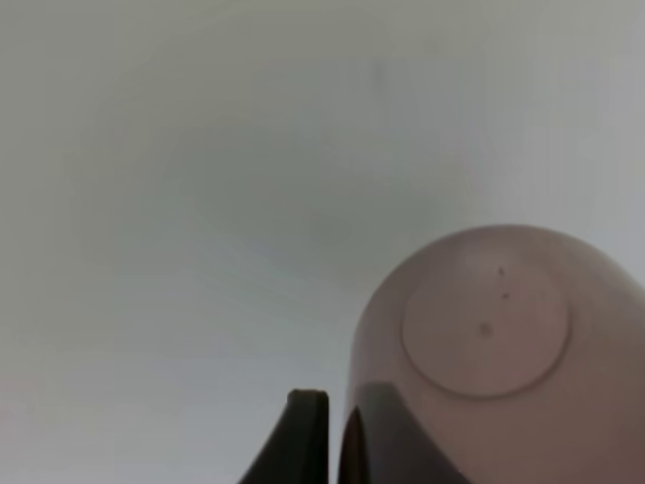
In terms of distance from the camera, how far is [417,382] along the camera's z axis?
6.61 inches

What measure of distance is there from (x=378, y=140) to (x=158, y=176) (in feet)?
0.213

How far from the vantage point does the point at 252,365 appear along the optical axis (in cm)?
21.2

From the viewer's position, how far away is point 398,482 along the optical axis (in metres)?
0.087

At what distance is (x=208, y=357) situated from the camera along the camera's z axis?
0.691 feet

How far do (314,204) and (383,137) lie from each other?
0.028 metres

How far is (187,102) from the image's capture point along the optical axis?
0.610 ft

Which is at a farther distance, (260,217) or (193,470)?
(193,470)

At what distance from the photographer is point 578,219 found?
0.200 metres

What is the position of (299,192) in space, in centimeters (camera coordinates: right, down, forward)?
(-0.7, -1.5, 19.5)

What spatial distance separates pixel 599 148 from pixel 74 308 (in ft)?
0.542

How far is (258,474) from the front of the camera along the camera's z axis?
8.9 centimetres

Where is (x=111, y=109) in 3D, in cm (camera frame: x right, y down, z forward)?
(-5.9, -3.7, 18.6)

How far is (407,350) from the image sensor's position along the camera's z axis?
0.169m

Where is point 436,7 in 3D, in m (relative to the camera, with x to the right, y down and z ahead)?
(0.031, -0.064, 0.180)

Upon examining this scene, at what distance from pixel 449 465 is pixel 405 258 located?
11.5 cm

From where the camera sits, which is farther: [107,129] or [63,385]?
[63,385]

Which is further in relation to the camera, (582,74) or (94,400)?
(94,400)

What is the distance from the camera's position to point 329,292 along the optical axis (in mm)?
205

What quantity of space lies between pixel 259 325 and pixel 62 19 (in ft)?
0.339

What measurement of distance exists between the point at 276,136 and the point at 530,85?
2.90 inches
